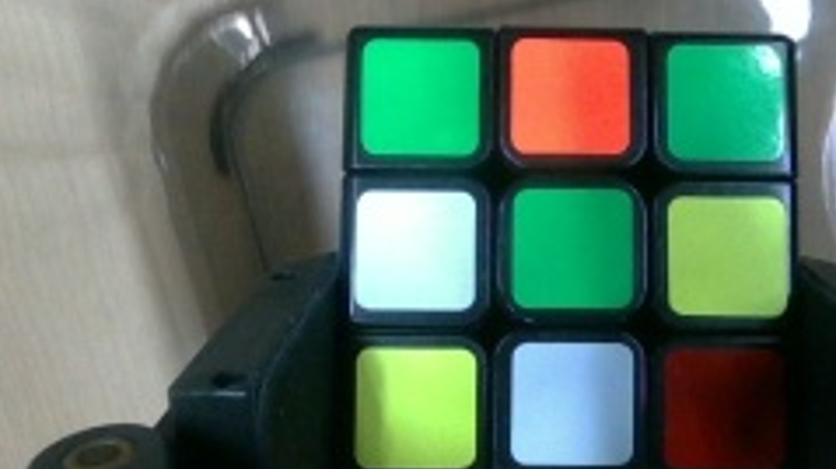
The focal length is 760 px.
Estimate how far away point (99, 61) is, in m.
0.145
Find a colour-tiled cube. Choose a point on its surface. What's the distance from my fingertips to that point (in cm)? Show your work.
Where the fingertips would meet: pixel (545, 320), depth ≈ 11.2 cm
Colour-tiled cube: pixel (571, 187), depth ≈ 8.7 cm
Ahead = object depth - fingertip depth = 8.7 - 11.2 = -2.5 cm
Right of the fingertips ≈ 0.1 cm
Down from the fingertips ≈ -1.7 cm
Distance = √(ahead² + right² + down²) = √((-2.5)² + 0.1² + (-1.7)²) = 3.0 cm
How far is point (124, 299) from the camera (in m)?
0.155
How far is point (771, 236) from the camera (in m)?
0.087
